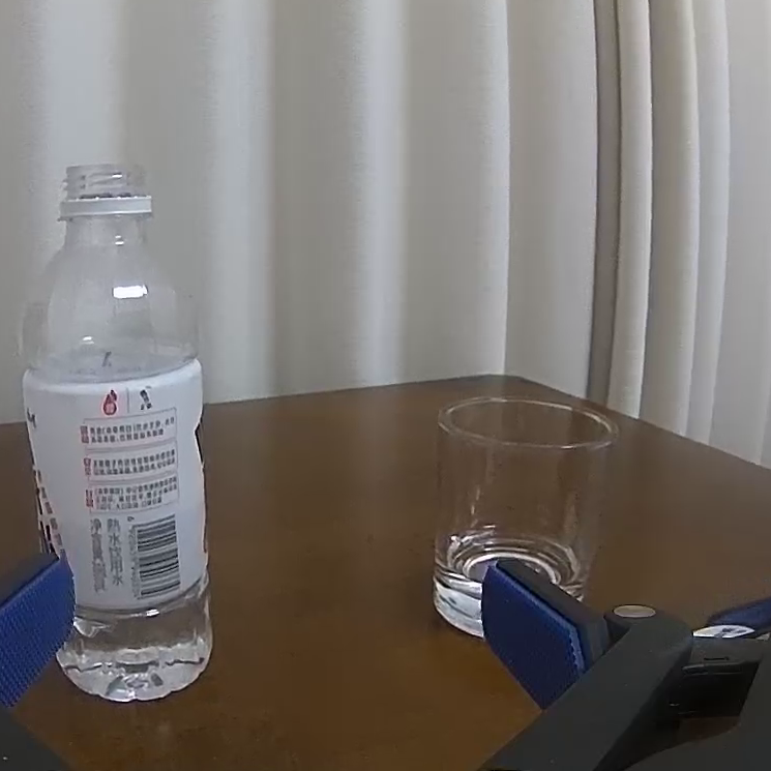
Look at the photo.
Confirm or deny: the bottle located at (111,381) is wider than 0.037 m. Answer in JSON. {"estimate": true}
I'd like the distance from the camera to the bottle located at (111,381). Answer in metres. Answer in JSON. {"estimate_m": 0.222}
